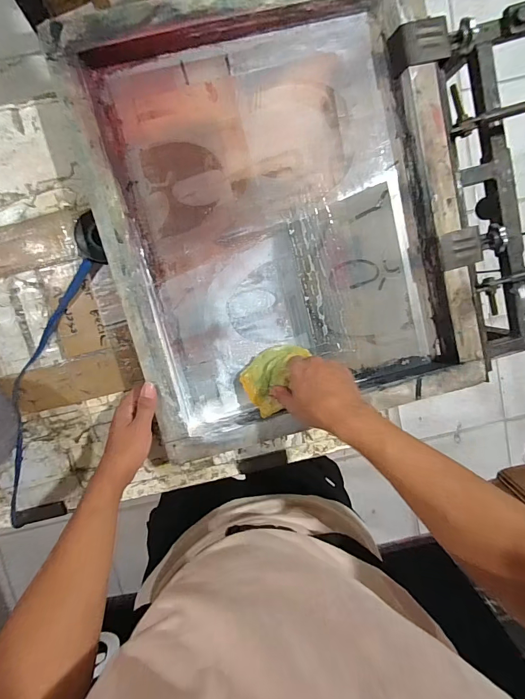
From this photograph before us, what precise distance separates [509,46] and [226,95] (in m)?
1.46

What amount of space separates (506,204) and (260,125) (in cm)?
40.0

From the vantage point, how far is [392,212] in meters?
0.53

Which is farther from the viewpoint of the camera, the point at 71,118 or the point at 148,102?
the point at 148,102

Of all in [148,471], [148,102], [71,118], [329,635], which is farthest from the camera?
[148,471]

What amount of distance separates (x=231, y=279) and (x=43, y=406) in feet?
1.16

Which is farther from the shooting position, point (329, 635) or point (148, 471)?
point (148, 471)

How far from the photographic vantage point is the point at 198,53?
1.542 ft

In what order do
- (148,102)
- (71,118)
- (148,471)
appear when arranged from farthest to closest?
1. (148,471)
2. (148,102)
3. (71,118)

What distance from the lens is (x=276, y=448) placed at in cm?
59.6

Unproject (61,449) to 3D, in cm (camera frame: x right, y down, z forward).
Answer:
(-31.9, 15.6, 56.6)

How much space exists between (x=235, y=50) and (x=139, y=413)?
502mm

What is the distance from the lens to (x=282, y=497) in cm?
54.8

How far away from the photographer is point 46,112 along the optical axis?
48.3cm

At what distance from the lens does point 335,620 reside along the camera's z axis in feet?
0.87

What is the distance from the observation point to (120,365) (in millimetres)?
551

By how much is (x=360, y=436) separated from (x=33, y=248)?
1.675 feet

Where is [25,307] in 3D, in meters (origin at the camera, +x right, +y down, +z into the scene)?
(-0.354, -0.064, 0.525)

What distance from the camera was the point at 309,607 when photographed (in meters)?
0.28

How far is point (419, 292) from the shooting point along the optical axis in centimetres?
55.8

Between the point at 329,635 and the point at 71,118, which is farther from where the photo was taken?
the point at 71,118

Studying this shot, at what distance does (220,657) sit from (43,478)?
1.467 feet

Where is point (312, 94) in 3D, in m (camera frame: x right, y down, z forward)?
(0.067, -0.356, 0.498)
